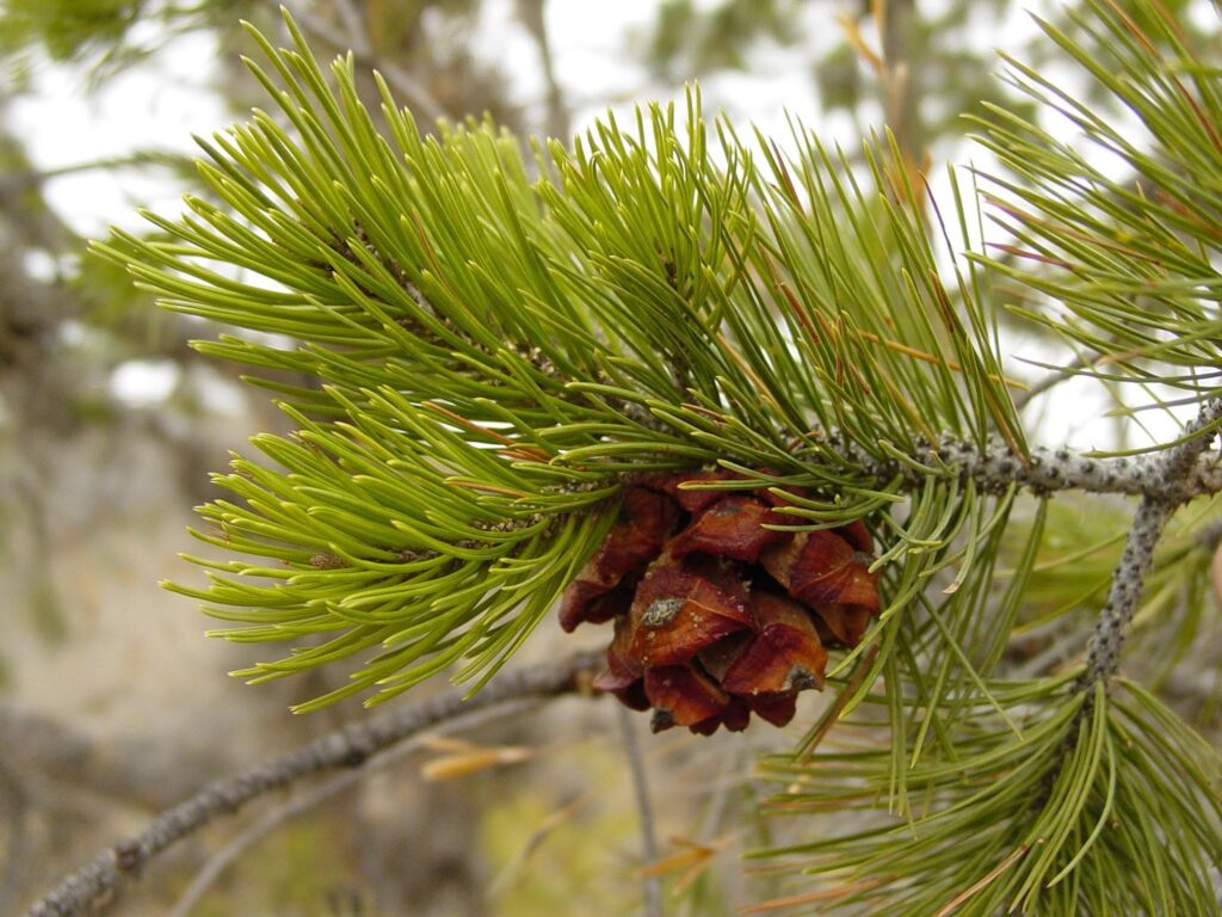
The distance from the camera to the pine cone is 20.8 centimetres.
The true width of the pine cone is 4.8 centimetres.
